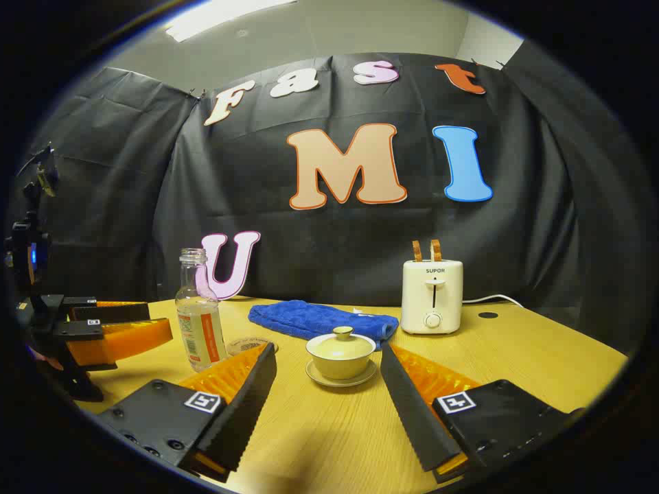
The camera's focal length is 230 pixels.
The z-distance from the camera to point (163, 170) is 93.6 centimeters.
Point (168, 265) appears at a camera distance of 91.5 centimeters.
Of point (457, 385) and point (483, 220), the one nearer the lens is point (457, 385).
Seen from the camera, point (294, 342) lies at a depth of 42.1 centimeters.
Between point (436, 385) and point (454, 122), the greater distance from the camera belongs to point (454, 122).
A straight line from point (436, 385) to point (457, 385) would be 1.1 centimeters long.
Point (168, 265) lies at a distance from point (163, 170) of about 62.9 centimeters.
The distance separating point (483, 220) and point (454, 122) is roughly 44.6 centimeters.
